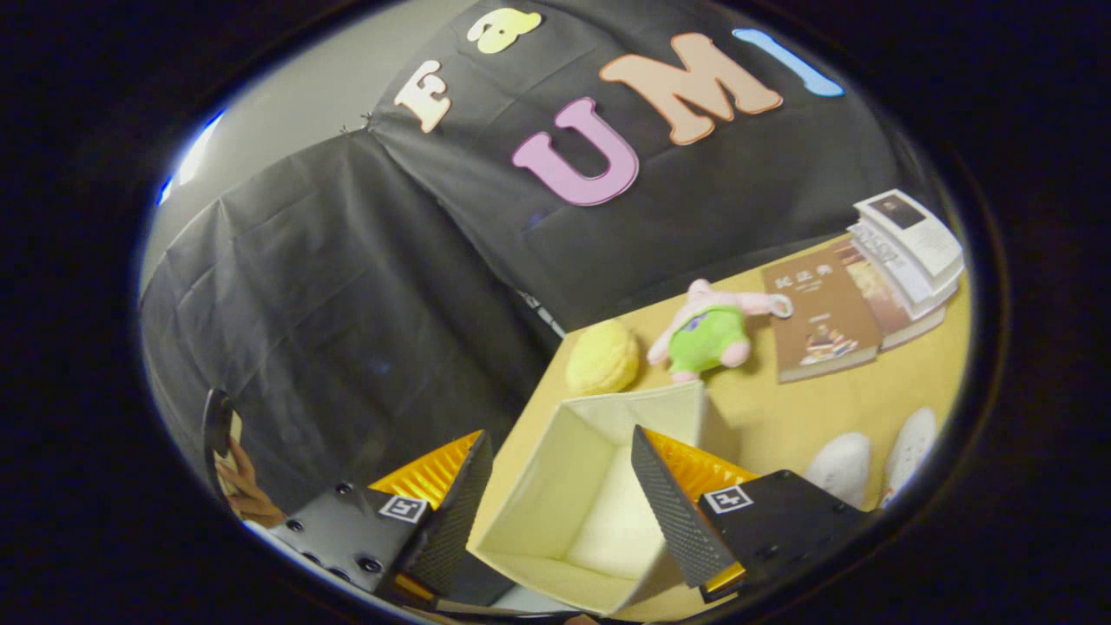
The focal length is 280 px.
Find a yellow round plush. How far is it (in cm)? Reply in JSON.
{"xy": [603, 361], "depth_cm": 51.7}
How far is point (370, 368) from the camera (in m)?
0.710
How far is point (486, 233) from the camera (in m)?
0.928
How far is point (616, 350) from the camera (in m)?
0.520
